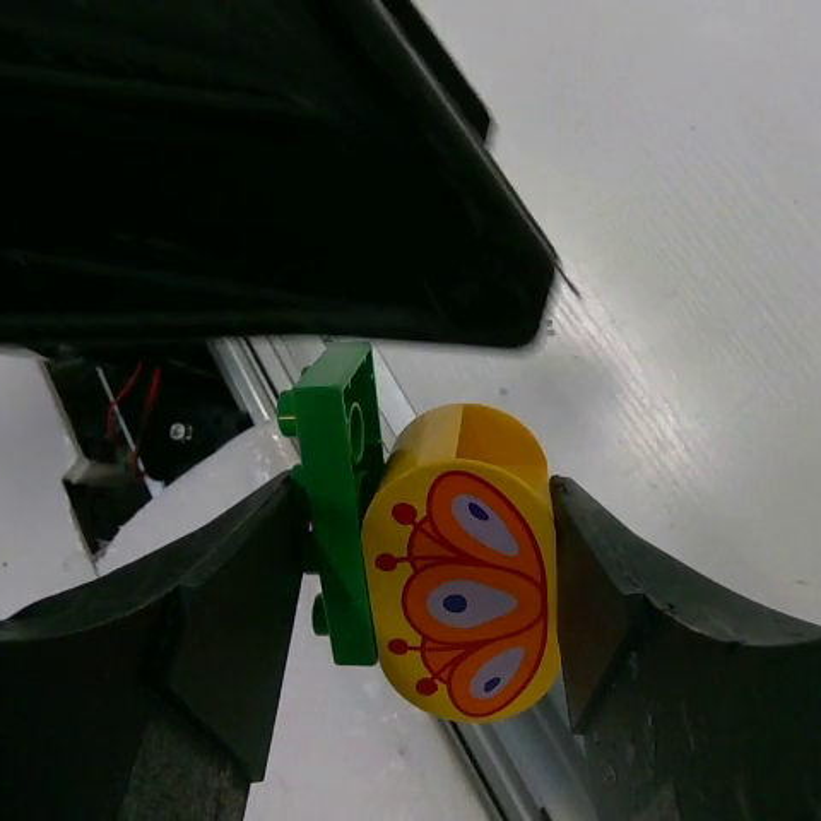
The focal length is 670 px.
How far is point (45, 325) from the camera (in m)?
0.07
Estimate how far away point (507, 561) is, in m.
0.13
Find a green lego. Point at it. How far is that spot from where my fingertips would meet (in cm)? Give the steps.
Where the fingertips would meet: at (426, 492), depth ≈ 14.9 cm
Green lego: at (329, 411), depth ≈ 12.3 cm
Forward = object depth − fingertip depth = 12.3 − 14.9 = -2.6 cm
Right of the fingertips ≈ -1.7 cm
Down from the fingertips ≈ -1.8 cm
Distance = √(forward² + right² + down²) = √((-2.6)² + (-1.7)² + (-1.8)²) = 3.6 cm
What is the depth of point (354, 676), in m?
0.34
